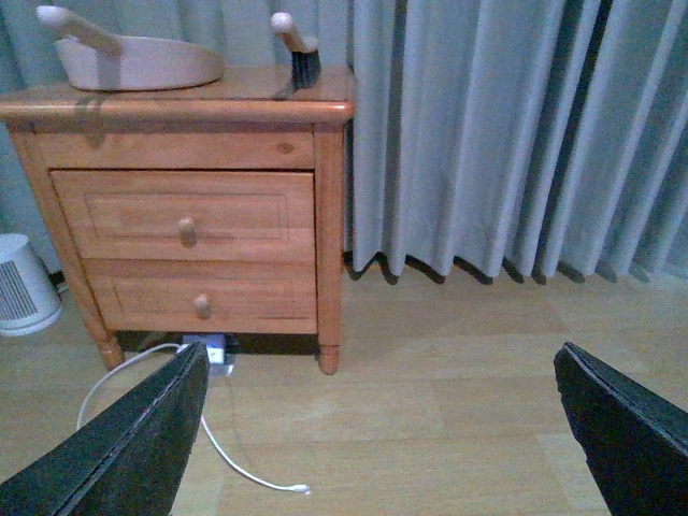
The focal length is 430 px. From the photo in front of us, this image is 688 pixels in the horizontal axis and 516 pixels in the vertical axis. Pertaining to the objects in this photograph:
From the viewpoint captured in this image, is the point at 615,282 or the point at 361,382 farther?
the point at 615,282

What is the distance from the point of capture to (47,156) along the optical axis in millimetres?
588

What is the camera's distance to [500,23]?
0.794 metres

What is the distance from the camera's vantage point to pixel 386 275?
116.9 cm

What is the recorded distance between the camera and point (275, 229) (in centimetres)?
65.2

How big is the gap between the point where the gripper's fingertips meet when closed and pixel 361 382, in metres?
0.763

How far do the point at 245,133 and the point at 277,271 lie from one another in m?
0.224

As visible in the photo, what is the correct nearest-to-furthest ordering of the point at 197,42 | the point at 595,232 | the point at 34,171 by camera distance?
the point at 34,171, the point at 197,42, the point at 595,232

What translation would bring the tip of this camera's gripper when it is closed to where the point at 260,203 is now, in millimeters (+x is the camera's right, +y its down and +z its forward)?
(-131, -110, 532)

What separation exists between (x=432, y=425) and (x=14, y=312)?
908mm

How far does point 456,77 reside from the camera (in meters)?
0.835

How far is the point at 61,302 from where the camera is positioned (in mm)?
1050

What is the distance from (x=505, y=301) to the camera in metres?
1.065

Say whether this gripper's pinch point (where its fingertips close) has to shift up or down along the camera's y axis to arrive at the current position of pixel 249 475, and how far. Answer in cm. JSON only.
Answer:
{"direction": "down", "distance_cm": 30.4}

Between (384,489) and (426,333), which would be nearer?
(384,489)

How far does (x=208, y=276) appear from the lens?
696 mm

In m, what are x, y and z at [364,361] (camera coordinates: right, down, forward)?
(0.043, 0.205, 0.885)

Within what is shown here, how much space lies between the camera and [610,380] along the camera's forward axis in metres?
0.083

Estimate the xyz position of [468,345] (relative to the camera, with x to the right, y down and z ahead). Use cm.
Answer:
(26.9, 18.0, 92.7)

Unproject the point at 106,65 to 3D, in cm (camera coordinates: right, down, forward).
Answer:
(-32.8, -27.3, 58.6)

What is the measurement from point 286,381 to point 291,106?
0.523 meters

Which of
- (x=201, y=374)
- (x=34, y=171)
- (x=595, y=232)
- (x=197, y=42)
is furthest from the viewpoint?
(x=595, y=232)

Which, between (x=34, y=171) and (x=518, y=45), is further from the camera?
(x=518, y=45)

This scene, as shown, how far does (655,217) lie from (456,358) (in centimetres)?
60.3

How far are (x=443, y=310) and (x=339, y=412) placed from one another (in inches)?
15.60

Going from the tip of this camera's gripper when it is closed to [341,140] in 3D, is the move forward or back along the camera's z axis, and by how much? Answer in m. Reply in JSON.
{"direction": "forward", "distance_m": 0.489}

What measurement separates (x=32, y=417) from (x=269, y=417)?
0.417m
